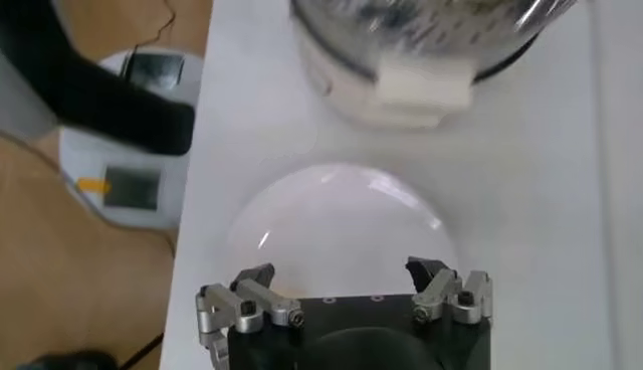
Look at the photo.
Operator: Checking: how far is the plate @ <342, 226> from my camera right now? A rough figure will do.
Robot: Close to 452 mm.
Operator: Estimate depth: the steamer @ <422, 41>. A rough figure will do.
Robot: Roughly 269 mm from the viewpoint.
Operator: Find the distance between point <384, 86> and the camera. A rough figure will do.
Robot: Point <384, 86> sits about 288 mm away.
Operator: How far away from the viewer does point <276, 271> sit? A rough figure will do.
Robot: 441 mm.
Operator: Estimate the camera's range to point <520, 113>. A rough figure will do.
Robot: 496 mm from the camera.
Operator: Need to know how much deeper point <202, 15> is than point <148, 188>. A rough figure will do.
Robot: Around 372 mm, I think.
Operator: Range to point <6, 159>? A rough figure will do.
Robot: 1189 mm, roughly.
